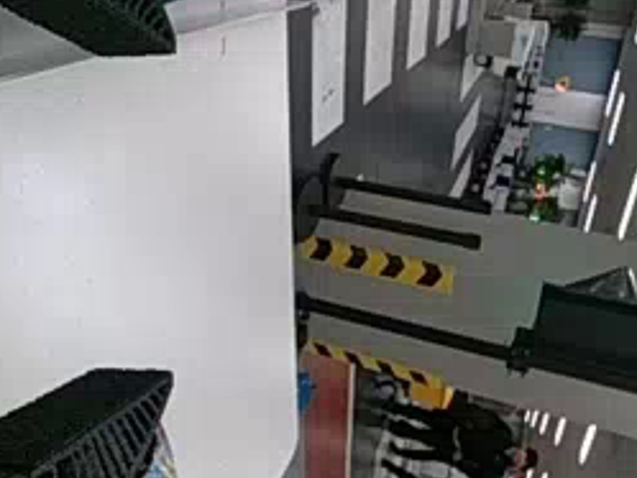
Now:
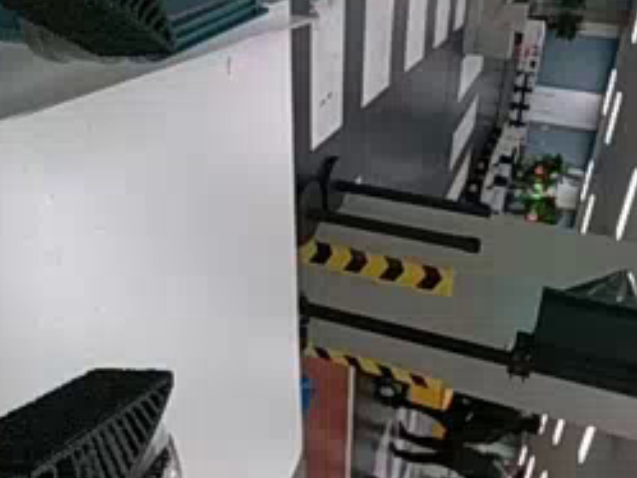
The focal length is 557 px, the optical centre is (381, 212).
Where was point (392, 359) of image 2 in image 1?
[392, 355]
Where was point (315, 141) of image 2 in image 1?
[316, 138]
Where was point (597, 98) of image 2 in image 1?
[600, 99]
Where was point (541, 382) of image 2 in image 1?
[540, 378]
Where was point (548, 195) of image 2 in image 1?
[551, 195]
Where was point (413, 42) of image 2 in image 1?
[415, 40]
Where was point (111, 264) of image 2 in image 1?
[103, 240]
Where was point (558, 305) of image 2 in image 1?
[558, 301]
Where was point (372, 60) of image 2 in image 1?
[374, 58]
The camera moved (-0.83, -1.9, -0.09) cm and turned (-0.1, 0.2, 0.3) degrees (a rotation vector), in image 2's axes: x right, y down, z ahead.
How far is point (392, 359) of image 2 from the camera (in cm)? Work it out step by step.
Same point in image 1: (392, 355)
Lens distortion: small
Corrected for the turn = (392, 355) rotated by (0.1, -0.2, -0.3) degrees = (391, 354)
Disparity in y = 354 - 359 = -5 px, too small to triangulate
Depth by eye ~ 296.5 cm
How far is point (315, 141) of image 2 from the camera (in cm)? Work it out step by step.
Same point in image 1: (316, 138)
Lens distortion: small
Corrected for the turn = (316, 138) rotated by (0.1, -0.2, -0.3) degrees = (314, 137)
Disparity in y = 137 - 141 = -4 px, too small to triangulate
Depth by eye ~ 279.0 cm
